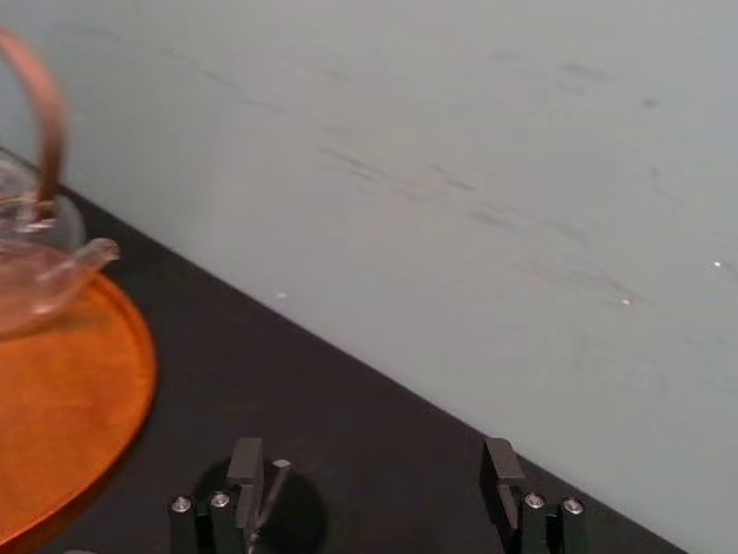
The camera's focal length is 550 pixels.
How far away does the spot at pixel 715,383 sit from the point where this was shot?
Around 392 mm.
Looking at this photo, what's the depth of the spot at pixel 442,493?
The spot at pixel 442,493 sits about 377 mm away.
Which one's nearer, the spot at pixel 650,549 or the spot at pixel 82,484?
It looks like the spot at pixel 82,484 is nearer.
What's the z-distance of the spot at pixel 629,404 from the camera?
That's 418 mm.
